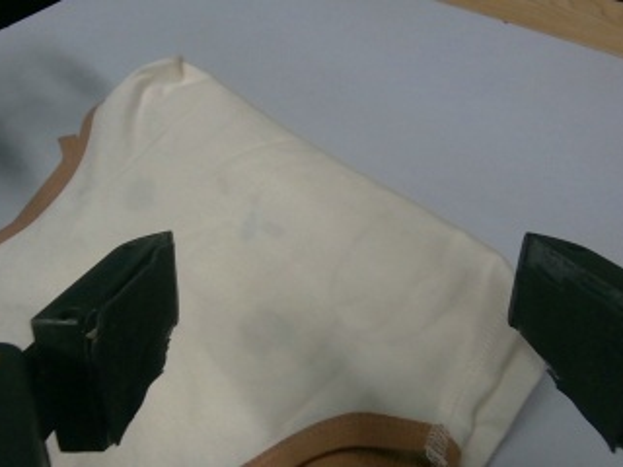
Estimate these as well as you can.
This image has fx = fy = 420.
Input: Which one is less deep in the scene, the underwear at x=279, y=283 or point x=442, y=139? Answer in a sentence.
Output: Of the underwear at x=279, y=283 and point x=442, y=139, the lower depth value goes to the underwear at x=279, y=283.
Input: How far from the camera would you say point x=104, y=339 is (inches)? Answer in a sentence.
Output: The distance from the camera to point x=104, y=339 is 2.5 inches.
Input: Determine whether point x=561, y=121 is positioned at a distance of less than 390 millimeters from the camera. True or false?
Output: true
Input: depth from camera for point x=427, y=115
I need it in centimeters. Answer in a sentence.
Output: The depth of point x=427, y=115 is 25.0 centimeters.
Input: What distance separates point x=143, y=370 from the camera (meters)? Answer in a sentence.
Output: The distance between the lens and point x=143, y=370 is 0.077 meters.
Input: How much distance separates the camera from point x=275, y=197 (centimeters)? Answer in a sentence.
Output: Point x=275, y=197 appears at a camera distance of 22.9 centimeters.
